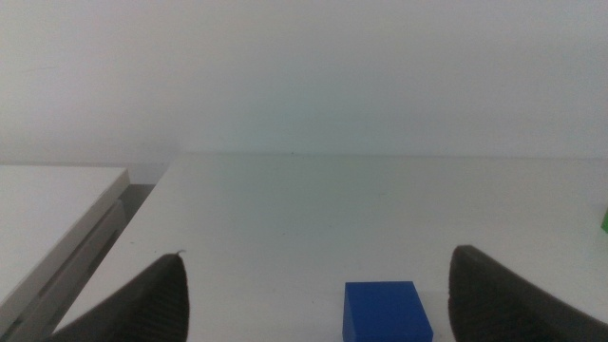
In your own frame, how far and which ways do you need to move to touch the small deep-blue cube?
right 0.050 m, down 0.121 m and forward 0.133 m
